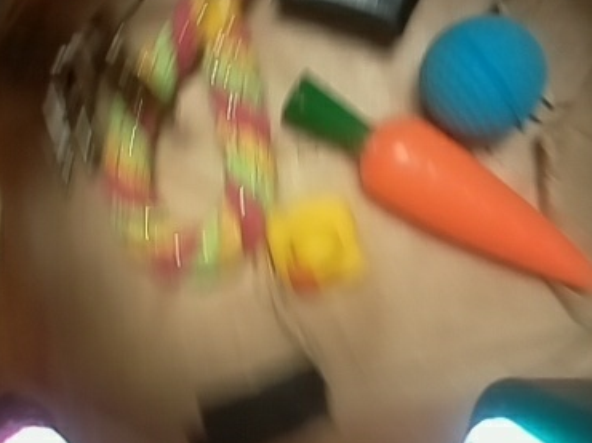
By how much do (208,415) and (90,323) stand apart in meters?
0.057

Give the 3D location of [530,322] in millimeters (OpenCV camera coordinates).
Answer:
(88, 37, 200)

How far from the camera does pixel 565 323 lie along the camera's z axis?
0.200 metres

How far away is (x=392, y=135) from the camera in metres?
0.186

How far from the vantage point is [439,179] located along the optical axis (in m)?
0.186

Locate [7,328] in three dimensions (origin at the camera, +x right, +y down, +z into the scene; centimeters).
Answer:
(-10.4, 3.9, 18.0)

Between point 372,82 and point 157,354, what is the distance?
0.131 m

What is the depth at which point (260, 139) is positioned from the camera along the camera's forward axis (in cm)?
19.4

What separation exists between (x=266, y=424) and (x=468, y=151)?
0.409ft

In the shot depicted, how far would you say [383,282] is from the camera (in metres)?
0.200

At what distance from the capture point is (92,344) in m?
0.195

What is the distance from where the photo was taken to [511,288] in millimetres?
201

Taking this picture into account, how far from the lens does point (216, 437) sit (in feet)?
0.637

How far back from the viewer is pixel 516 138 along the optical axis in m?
0.203

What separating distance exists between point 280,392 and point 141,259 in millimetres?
72

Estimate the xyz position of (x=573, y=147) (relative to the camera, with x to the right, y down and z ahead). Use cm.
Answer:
(10.3, -2.7, 20.2)

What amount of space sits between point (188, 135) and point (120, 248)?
0.165 ft

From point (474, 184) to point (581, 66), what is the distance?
0.217 ft
